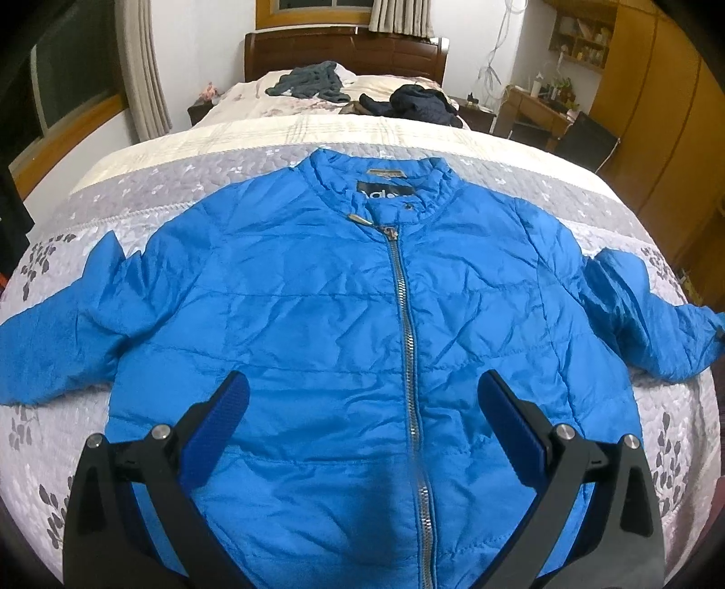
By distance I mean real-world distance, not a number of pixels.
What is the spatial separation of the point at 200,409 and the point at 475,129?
276.3 centimetres

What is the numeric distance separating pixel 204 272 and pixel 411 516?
0.774 ft

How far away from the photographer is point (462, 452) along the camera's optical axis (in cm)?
14.4

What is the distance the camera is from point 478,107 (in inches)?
76.48

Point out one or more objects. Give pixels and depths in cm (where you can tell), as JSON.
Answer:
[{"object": "grey patterned bedspread", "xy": [181, 177], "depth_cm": 32.3}, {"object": "wooden headboard", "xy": [345, 50]}, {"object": "zipper", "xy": [403, 299], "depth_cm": 21.5}, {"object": "grey garment", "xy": [313, 82], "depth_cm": 154.3}, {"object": "blue zipped puffer jacket", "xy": [317, 317], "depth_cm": 19.8}]

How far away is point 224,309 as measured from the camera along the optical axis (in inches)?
7.67

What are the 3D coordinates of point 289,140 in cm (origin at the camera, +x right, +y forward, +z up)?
(-12.5, 39.9, 26.3)

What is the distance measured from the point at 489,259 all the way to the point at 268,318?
0.663 feet

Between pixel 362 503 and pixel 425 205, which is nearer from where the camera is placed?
pixel 362 503

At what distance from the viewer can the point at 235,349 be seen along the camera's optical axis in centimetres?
17.7

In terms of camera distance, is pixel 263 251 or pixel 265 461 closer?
pixel 265 461

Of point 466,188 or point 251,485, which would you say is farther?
point 466,188

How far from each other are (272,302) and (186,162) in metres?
0.353

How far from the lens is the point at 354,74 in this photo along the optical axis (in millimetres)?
1704

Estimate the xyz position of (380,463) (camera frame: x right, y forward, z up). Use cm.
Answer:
(1.0, 14.0, -9.4)

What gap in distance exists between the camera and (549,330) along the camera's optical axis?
0.658 ft

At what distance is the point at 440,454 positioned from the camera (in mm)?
144

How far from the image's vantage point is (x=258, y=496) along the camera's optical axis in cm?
12.0
